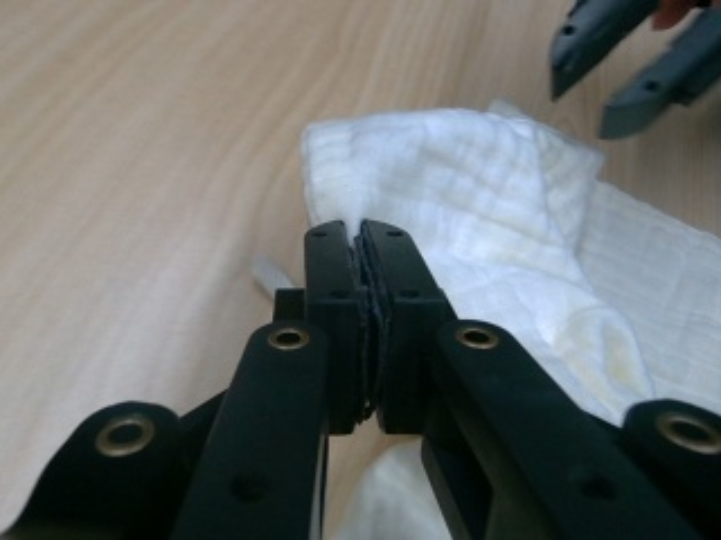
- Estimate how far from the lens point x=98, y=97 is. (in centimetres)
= 22.1
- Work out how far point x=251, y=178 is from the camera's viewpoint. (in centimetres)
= 20.8
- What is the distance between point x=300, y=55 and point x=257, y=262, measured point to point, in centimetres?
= 12.8
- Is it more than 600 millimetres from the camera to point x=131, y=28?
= nope
